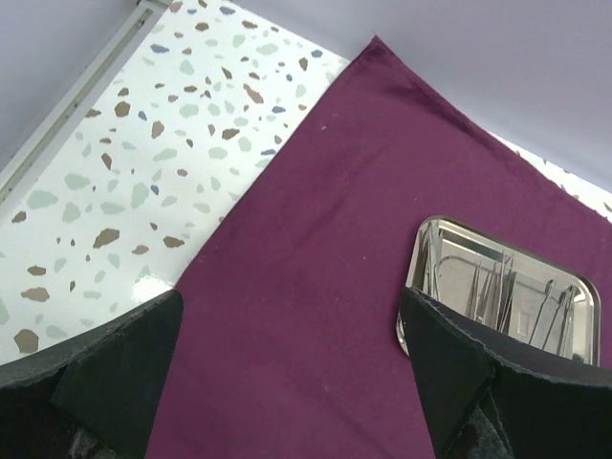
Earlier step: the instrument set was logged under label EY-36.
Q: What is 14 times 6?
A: 84
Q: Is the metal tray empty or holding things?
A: Holding slender metal instruments
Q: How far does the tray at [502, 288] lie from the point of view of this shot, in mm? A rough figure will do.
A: 423
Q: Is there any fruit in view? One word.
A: No
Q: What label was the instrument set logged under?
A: EY-36
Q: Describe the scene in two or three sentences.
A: A dark maroon cloth is spread over a white terrazzo-patterned surface with grey and brown flecks. A shiny metal tray holding several slender metal instruments sits on the cloth at the right. Two dark gripper fingers reach in from the bottom of the view, and plain greyish walls or panels are at the top.
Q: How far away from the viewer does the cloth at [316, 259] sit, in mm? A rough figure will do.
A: 381
